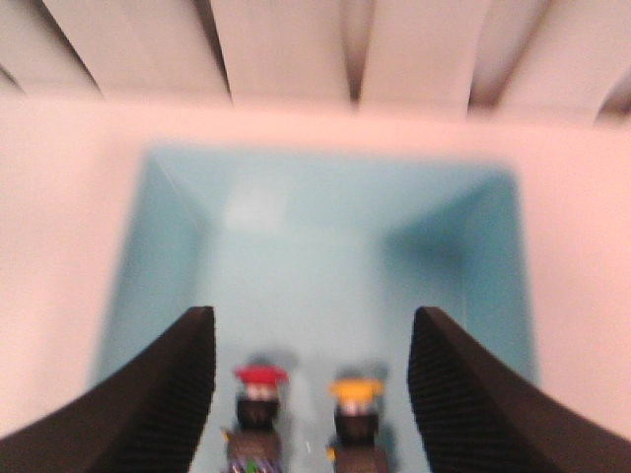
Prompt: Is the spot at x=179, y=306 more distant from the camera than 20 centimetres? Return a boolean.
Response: True

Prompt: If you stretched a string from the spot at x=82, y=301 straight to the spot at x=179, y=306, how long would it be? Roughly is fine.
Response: About 8 centimetres

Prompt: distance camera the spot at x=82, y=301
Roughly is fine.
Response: About 39 centimetres

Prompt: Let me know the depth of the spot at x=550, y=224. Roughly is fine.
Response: About 40 centimetres

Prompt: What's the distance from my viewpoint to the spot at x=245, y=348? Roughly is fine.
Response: About 36 centimetres

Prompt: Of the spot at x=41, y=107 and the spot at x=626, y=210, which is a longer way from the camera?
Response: The spot at x=41, y=107

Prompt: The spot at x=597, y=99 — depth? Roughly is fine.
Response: About 40 centimetres

